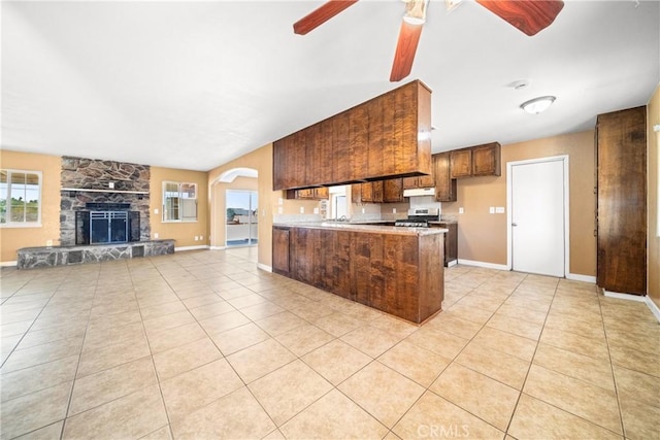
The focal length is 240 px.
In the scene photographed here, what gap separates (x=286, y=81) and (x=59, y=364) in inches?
121

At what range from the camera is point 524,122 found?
3.62 meters

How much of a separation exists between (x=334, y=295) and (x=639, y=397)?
2637 mm

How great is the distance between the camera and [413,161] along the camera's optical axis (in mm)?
2568

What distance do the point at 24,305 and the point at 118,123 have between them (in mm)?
2688

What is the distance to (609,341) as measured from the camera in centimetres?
215

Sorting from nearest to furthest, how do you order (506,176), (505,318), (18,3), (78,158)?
(18,3) < (505,318) < (506,176) < (78,158)

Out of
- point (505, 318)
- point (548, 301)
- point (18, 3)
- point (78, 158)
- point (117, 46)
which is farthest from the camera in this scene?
point (78, 158)

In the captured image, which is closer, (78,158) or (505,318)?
(505,318)

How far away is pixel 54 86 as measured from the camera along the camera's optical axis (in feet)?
8.60

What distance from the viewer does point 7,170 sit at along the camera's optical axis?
516 cm

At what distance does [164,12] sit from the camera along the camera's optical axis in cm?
168

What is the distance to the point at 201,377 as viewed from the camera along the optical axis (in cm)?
171

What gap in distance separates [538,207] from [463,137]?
74.5 inches

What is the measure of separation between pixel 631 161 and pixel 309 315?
4.42 m

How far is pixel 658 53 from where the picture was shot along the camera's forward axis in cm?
207

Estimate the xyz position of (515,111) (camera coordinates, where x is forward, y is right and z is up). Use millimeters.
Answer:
(3266, 2480, 1451)

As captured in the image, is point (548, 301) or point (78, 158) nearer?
point (548, 301)

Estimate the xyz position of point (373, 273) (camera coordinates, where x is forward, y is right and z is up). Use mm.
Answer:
(2865, 515, -630)

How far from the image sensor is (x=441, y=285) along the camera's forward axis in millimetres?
2881

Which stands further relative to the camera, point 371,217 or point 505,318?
point 371,217

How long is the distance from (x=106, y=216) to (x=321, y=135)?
251 inches

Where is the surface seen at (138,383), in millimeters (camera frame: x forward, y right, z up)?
(1646, -1291, -1107)
